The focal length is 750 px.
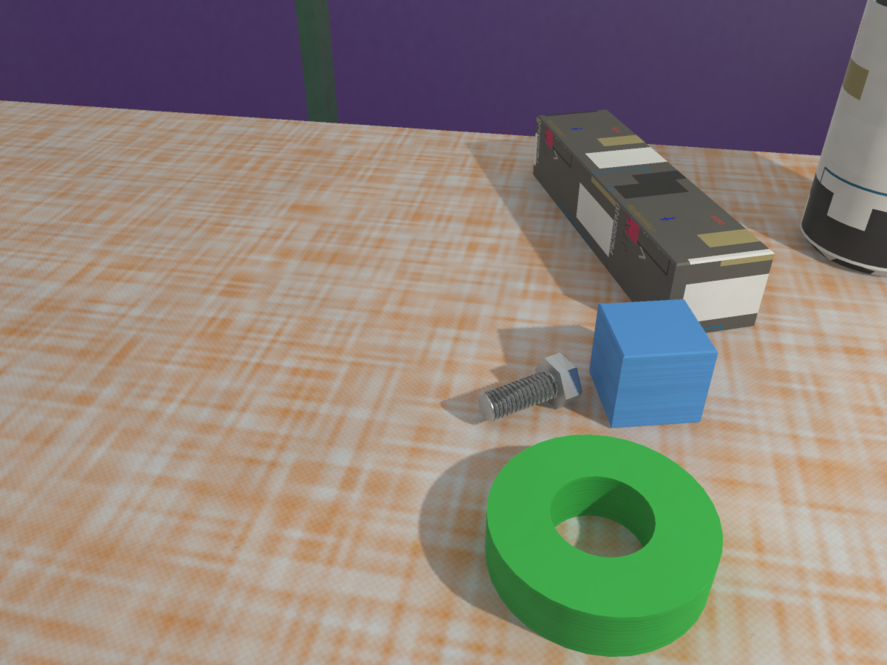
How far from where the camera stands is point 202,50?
3235mm

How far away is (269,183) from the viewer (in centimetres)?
47.6

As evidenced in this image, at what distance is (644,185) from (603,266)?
1.77 inches

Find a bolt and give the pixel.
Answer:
[534, 389]

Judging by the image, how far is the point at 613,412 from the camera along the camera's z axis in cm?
28.6

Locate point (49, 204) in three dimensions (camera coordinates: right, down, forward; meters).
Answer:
(-0.237, -0.077, 0.454)

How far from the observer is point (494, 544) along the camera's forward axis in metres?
0.223

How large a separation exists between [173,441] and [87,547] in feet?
0.169

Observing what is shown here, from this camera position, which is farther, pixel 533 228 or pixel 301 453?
pixel 533 228

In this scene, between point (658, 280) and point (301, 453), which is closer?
point (301, 453)

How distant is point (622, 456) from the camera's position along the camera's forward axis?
0.252m

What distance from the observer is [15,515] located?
0.847 feet

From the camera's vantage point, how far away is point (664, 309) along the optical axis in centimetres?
29.5

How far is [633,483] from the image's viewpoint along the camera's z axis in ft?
0.796

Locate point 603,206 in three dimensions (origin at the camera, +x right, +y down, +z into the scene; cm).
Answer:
(8.1, -6.3, 37.9)

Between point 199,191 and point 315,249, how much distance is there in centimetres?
11.1

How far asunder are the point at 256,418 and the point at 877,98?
0.307 m

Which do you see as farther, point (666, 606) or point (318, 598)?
point (318, 598)
